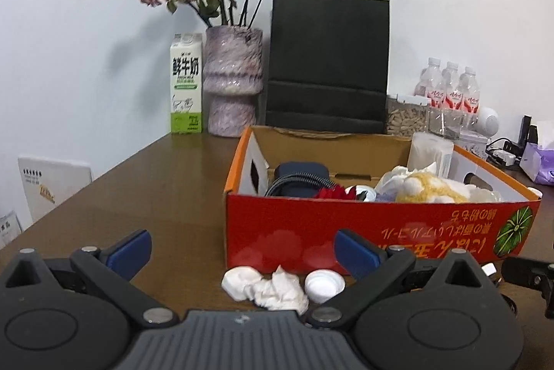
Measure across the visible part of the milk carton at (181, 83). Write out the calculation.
True size ≈ 7.3 cm
Opposite edges: (170, 83), (202, 83)
Size in the image = 202 - 170 = 32 px
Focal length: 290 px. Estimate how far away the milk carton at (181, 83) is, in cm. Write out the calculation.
Depth = focal length × true size / size in the image = 290 × 7.3 / 32 = 66.2 cm
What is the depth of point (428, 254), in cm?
20.3
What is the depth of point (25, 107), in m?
0.863
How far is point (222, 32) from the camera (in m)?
0.565
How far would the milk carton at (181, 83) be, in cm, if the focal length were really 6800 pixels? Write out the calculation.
Depth = focal length × true size / size in the image = 6800 × 7.3 / 32 = 1551.2 cm
